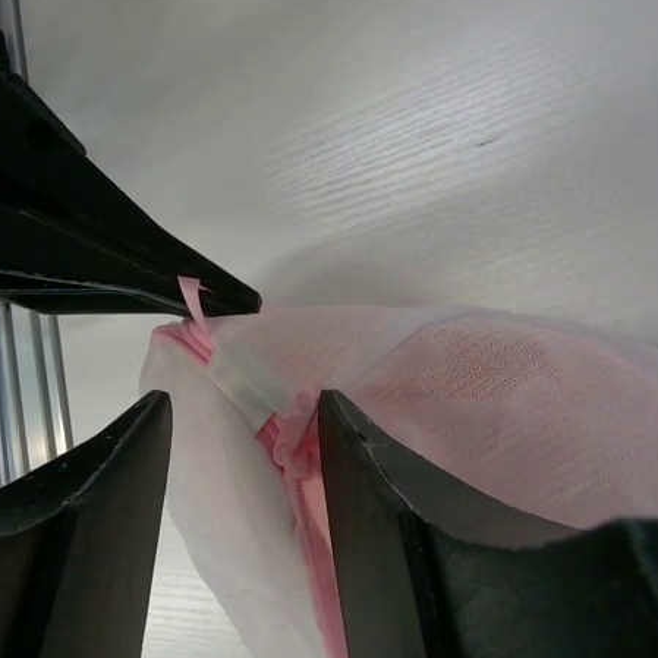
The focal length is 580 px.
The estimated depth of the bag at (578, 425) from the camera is 18 cm.
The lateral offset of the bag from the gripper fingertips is 10 cm to the right.
